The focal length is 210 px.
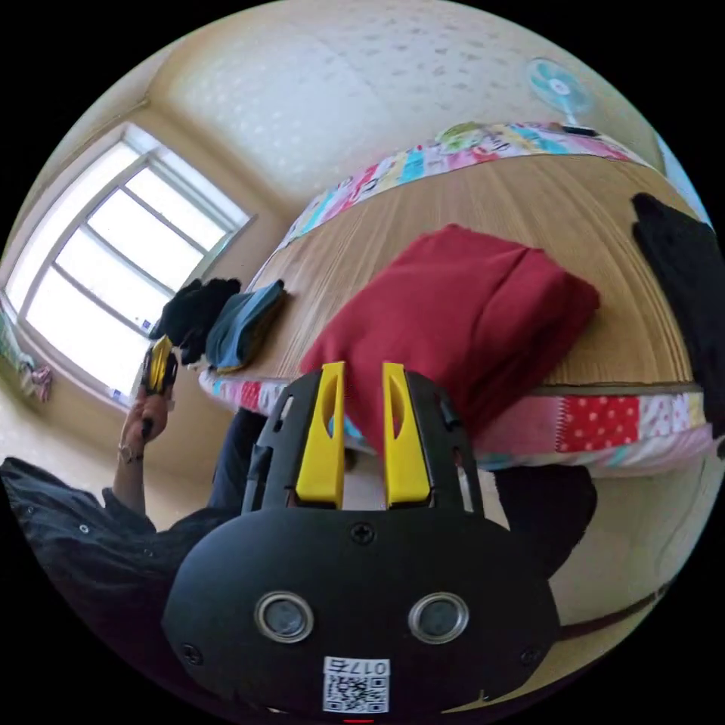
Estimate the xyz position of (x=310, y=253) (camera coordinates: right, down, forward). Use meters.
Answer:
(-0.189, -0.397, 0.702)

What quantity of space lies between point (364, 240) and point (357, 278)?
16.2 centimetres

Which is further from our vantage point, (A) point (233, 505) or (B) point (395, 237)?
(B) point (395, 237)

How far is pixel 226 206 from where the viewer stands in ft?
3.989

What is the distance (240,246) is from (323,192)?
0.751 metres

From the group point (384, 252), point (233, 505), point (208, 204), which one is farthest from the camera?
point (208, 204)

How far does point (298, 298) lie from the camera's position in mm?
560

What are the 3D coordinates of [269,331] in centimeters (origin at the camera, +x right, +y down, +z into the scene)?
(-26.3, -8.9, 56.4)

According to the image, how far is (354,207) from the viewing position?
719 mm

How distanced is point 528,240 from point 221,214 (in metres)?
2.009

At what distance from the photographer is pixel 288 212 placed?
4.986 ft

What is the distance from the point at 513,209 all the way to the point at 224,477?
0.785 m

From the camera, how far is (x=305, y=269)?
2.107 ft

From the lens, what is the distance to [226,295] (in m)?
0.659

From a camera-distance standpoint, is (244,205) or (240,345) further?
(244,205)

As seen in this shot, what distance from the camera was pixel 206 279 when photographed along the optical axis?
3.929 feet

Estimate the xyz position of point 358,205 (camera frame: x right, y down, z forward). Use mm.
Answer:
(-14, -620, 705)

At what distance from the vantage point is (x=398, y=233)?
0.441 m

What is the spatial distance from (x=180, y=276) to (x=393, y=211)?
1571 mm

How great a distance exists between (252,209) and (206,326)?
1.384 meters

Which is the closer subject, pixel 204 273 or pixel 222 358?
pixel 222 358

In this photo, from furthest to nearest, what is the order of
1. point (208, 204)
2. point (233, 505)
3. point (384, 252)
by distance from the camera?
point (208, 204) > point (384, 252) > point (233, 505)

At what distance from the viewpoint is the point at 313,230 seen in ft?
2.827
